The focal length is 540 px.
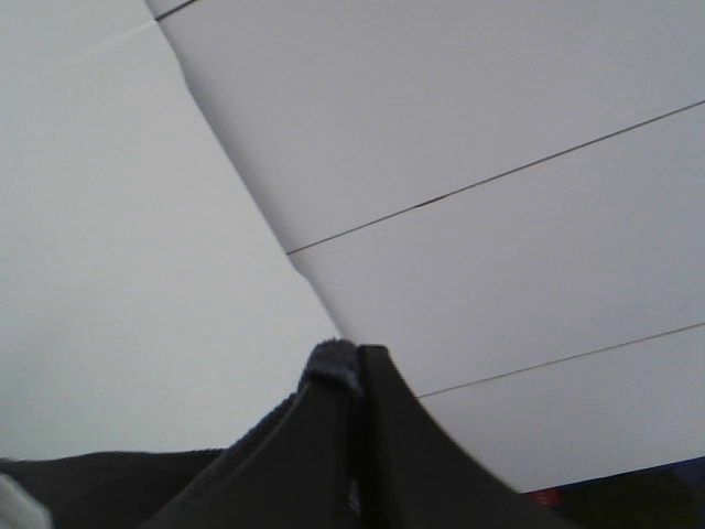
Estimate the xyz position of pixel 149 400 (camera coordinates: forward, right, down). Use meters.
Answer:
(0.486, -0.179, 0.142)

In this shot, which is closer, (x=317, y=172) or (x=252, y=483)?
(x=252, y=483)

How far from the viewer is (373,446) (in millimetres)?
83

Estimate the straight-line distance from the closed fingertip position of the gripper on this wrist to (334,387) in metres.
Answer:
0.026

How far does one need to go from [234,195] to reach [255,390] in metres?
0.280

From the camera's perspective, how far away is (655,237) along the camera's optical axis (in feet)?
2.755

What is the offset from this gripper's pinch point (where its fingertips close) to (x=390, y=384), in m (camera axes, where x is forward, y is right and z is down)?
(-0.024, 0.007, -0.006)

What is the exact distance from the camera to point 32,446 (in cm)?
37.2

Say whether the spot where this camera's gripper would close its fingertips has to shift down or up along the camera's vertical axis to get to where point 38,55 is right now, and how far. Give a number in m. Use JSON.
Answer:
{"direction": "up", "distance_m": 0.204}

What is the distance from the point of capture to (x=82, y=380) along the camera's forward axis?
1.406ft

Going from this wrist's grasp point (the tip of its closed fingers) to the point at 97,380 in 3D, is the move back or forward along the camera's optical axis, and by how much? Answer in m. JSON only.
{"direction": "forward", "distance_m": 0.321}

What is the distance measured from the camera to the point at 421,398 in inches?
41.27

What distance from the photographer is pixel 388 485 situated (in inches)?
2.68

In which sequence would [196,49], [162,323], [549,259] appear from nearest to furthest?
[162,323], [196,49], [549,259]

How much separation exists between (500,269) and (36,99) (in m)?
0.688

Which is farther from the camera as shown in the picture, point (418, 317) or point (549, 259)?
point (418, 317)

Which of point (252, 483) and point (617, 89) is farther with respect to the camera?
point (617, 89)

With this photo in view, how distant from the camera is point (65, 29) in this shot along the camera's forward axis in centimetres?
56.2

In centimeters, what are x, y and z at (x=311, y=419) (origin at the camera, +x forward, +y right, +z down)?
(8.5, -0.6, 2.8)

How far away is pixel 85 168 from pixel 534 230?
640mm

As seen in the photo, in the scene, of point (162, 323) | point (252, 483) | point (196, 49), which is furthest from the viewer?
point (196, 49)

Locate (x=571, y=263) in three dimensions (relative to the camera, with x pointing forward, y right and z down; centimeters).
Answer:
(87.7, 35.4, 3.8)

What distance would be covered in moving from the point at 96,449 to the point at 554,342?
2.519 ft

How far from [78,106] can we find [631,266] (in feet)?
2.635

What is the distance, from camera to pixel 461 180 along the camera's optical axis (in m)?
0.829

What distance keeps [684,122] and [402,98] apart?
38.8 cm

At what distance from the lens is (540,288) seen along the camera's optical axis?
90.6 centimetres
